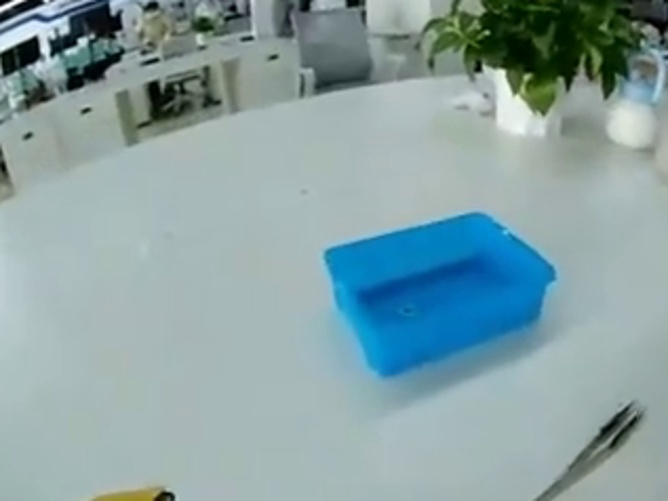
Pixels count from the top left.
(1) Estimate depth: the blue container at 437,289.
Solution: Around 16.2 in.
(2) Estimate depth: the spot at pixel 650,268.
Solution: Around 15.8 in.
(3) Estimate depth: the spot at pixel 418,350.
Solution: Around 12.8 in.
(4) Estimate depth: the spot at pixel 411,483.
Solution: Around 10.1 in.
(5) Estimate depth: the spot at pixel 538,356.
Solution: Around 12.9 in.
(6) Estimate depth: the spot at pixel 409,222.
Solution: Around 21.0 in.
